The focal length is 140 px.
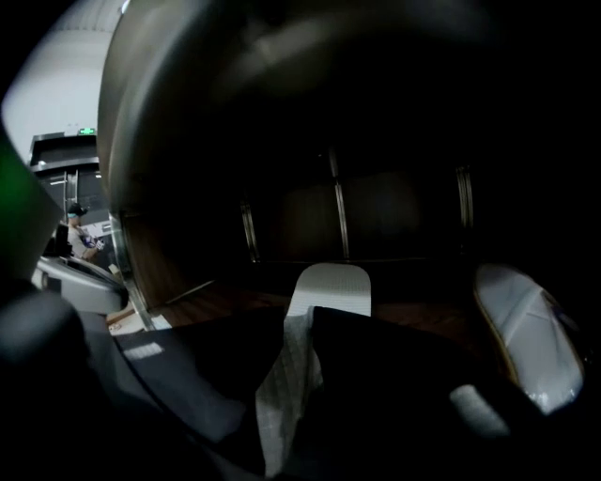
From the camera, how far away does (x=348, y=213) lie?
0.38 meters

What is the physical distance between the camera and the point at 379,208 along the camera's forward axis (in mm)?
342

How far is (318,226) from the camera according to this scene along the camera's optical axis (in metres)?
0.43

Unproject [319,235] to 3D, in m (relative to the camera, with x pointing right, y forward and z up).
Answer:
(0.064, 0.430, 0.009)

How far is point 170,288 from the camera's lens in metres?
0.28

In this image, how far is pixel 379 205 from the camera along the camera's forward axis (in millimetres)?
341

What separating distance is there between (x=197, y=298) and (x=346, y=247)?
16.59 inches

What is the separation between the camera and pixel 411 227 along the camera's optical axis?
0.31 meters

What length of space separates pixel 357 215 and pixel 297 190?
197 millimetres

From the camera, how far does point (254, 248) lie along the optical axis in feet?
1.83

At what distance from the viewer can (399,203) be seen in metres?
0.32

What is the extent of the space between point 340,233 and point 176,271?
0.47 m

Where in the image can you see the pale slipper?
(328, 287)

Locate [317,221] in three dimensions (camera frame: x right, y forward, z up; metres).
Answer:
(0.058, 0.425, 0.052)

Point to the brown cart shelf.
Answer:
(210, 302)
